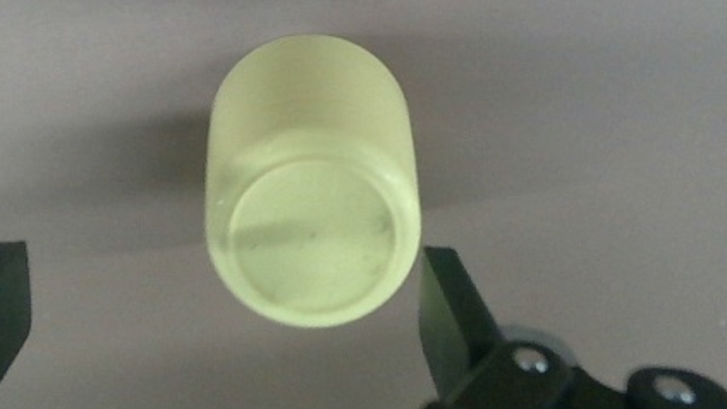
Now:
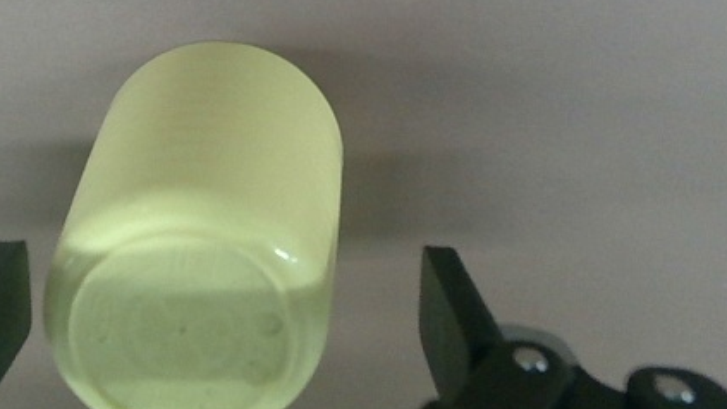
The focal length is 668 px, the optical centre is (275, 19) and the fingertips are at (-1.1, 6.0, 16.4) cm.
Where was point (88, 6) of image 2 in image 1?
[188, 15]
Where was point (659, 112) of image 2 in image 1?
[672, 63]
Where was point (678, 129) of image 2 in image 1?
[690, 76]
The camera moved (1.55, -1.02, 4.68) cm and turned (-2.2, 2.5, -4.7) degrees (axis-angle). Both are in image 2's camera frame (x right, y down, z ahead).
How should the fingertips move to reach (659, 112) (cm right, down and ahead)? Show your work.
Match in image 1: (672, 63)
Lens distortion: small
Without the rotation = (672, 63) rotated by (2.2, -2.5, 4.7) degrees = (629, 67)
Parallax in y = 67 - 112 = -45 px
Pixels from centre = 67 - 19 = 48 px
Depth = (focal length · move down - pixels from centre · move ahead) / parallax = (668 · (-1.02) - 48 · 4.68) / (-45) = (-681.36 - 224.64) / (-45) = -906 / (-45) = 20.1 cm
Right of the camera = (x - centre x) · depth / focal length = (659 - 275) · 20.1 / 668 = 11.6 cm
Down from the camera = (y - centre y) · depth / focal length = (112 - 19) · 20.1 / 668 = 2.8 cm
Offset = (right, down, depth) - fingertips = (11.6, 2.8, 20.1) - (-1.1, 6.0, 16.4) = (12.7, -3.2, 3.7) cm
Between the fingers? no
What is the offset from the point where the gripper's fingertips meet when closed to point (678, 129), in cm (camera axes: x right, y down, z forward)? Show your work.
Match in image 1: (690, 76)
Lens distortion: small
Without the rotation = (690, 76) rotated by (2.2, -2.5, 4.7) degrees = (645, 81)
Parallax in y = 81 - 129 = -48 px
Pixels from centre = 81 - 19 = 62 px
Depth = (focal length · move down - pixels from centre · move ahead) / parallax = (668 · (-1.02) - 62 · 4.68) / (-48) = (-681.36 - 290.16) / (-48) = -971.52 / (-48) = 20.2 cm
Right of the camera = (x - centre x) · depth / focal length = (678 - 275) · 20.2 / 668 = 12.2 cm
Down from the camera = (y - centre y) · depth / focal length = (129 - 19) · 20.2 / 668 = 3.3 cm
Offset = (right, down, depth) - fingertips = (12.2, 3.3, 20.2) - (-1.1, 6.0, 16.4) = (13.3, -2.7, 3.8) cm
Between the fingers? no
